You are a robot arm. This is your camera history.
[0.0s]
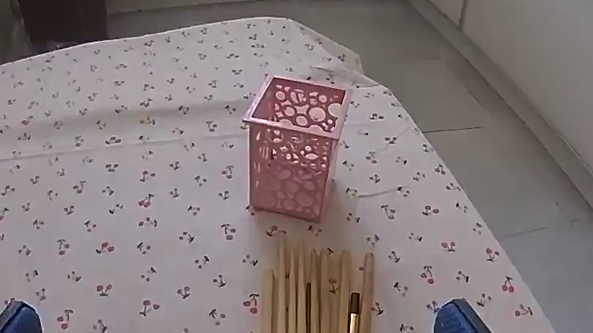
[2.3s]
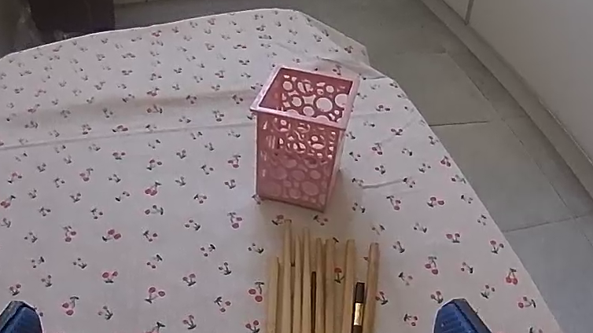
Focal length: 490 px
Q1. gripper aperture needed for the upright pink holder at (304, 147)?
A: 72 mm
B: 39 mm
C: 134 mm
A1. A

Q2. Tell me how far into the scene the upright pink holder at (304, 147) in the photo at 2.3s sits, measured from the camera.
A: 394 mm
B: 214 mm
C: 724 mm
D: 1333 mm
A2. A

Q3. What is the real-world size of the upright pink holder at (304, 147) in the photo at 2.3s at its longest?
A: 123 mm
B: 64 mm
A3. A

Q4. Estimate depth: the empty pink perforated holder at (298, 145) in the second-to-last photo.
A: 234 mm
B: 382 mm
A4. B

